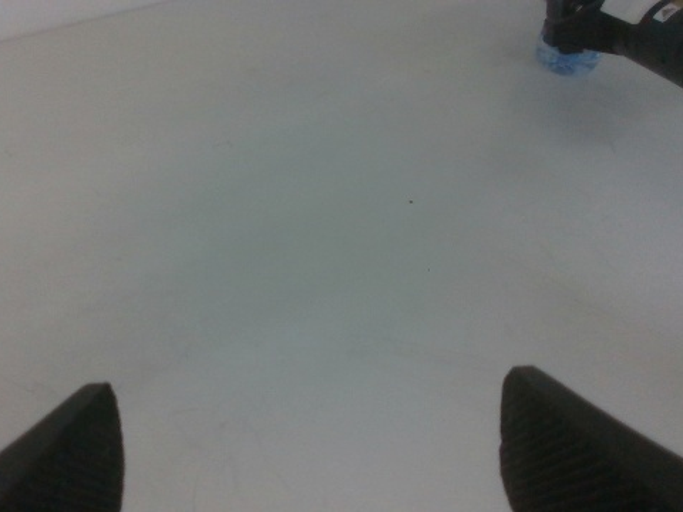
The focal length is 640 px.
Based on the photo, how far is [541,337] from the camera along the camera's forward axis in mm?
446

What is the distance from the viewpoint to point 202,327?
1.349 ft

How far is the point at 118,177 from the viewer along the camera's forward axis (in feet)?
1.628

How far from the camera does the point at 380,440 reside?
0.377m

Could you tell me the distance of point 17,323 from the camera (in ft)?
1.289

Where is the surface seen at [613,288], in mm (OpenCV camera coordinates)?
(198, 23, 486)

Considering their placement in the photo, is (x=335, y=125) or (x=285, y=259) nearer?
(x=285, y=259)

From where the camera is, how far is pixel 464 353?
42.8cm

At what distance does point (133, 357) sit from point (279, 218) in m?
0.158

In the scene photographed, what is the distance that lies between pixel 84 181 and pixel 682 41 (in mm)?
449

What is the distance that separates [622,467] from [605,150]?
1.839 ft

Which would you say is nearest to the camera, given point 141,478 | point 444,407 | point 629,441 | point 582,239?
point 629,441

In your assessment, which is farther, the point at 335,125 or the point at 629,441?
the point at 335,125

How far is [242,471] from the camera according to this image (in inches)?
13.83

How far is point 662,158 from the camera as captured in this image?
59.9 cm

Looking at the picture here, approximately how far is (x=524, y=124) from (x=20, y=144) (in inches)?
17.19

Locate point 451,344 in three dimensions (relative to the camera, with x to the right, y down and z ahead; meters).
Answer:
(0.072, 0.059, 0.432)
